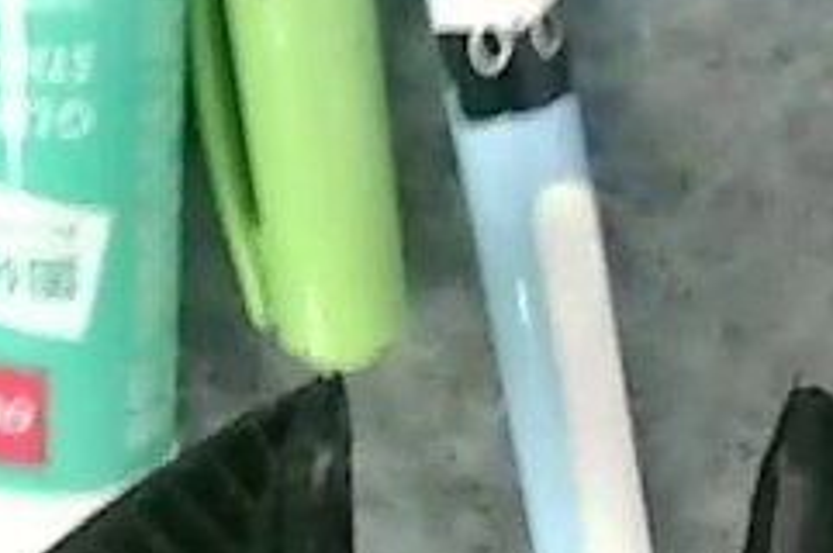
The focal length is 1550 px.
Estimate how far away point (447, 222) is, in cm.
14.4
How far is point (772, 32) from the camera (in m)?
0.14
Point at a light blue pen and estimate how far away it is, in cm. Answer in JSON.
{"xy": [523, 195], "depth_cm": 13.3}
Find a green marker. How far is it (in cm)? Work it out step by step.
Position in the image: (292, 101)
Opposite edges: (191, 62), (376, 43)
Span in the image = sqrt((376 - 191)^2 + (62 - 43)^2) = 186 px
True span: about 1.6 cm
Depth = focal length * true span / span in the image = 1550 * 1.6 / 186 = 13.3 cm
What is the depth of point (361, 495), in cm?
15.4
